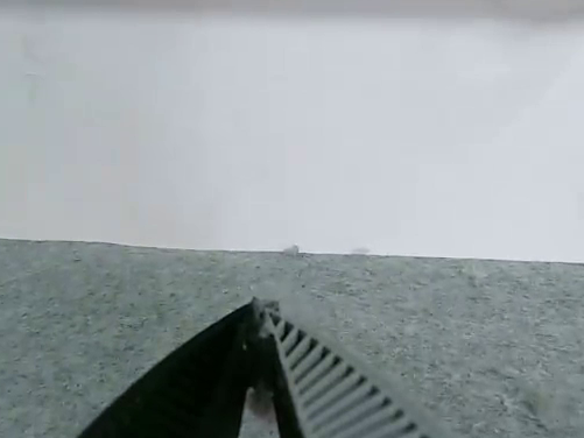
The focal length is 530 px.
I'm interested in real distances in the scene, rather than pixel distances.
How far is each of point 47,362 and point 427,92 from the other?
32.8 centimetres

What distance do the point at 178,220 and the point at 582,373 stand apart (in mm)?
330

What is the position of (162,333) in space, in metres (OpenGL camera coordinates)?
(-0.086, -0.076, -0.346)

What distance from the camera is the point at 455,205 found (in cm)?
45.2

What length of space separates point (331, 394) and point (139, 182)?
1.281 feet

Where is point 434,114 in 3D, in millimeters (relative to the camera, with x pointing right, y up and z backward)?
(112, 82, -421)

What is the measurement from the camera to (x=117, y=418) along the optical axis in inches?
3.64

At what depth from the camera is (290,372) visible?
10.8 centimetres

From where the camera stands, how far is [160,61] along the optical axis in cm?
41.7

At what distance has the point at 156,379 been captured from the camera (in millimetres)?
105

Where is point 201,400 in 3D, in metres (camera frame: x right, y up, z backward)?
(-0.017, -0.035, -0.099)

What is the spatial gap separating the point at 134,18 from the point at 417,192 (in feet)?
0.86

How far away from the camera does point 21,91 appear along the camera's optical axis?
43.4 cm

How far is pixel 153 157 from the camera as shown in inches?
17.66

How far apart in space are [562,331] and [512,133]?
0.516ft

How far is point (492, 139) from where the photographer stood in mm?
426

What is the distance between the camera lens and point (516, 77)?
406 millimetres

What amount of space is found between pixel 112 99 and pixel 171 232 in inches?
4.83
